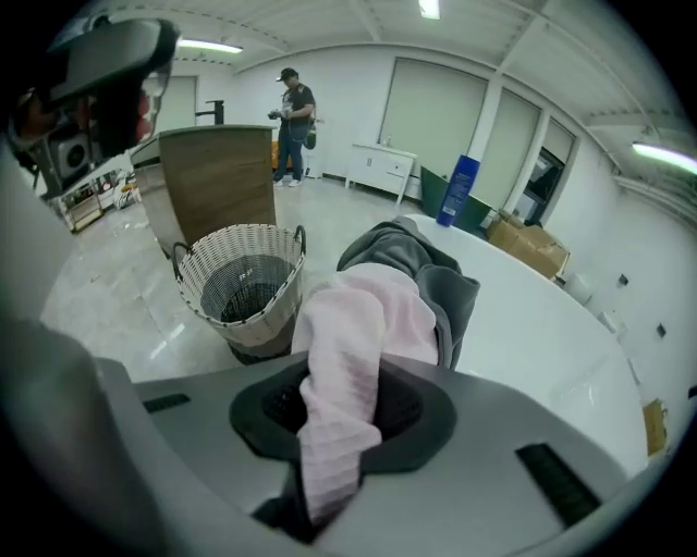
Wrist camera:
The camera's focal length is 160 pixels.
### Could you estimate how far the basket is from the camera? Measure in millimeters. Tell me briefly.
Close to 652 millimetres.

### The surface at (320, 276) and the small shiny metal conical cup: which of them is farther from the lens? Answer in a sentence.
I'd need a view that shows the small shiny metal conical cup, and this one doesn't.

